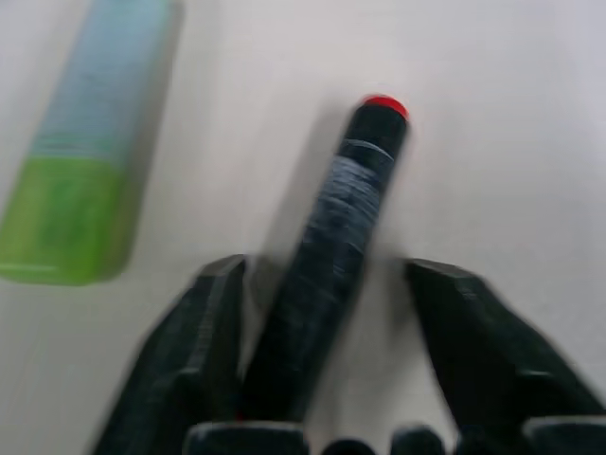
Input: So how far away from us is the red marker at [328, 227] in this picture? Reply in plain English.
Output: Somewhere near 9.5 cm.
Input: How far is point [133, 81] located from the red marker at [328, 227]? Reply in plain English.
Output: Around 8.8 cm.
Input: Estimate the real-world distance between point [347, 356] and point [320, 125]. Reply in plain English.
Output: Close to 7.4 cm.
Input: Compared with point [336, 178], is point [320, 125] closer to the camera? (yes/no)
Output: No.
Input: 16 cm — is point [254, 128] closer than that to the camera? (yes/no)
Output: Yes.
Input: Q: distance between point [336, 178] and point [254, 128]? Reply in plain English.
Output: Looks like 4.1 cm.
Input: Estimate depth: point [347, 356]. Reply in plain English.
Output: That's 10.0 cm.
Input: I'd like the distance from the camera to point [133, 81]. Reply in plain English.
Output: 12.8 cm, roughly.
